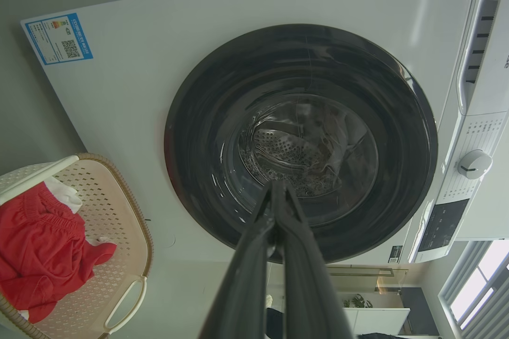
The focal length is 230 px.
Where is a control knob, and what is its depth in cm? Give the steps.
Pixel: (474, 163)
Opposite edges: (465, 177), (483, 151)
Size in pixels = sqrt((483 - 465)^2 + (177 - 151)^2) = 32 px
Actual size: about 5.5 cm
Depth = focal length * actual size / size in pixels = 230 * 5.5 / 32 = 39.5 cm
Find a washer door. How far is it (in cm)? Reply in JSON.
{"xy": [302, 141], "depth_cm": 46.6}
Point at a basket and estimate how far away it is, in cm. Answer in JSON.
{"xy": [108, 197], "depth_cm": 43.9}
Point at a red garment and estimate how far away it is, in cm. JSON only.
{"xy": [33, 249], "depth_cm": 34.2}
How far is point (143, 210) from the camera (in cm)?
54.9
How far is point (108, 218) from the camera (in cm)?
46.0
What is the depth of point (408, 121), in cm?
35.0
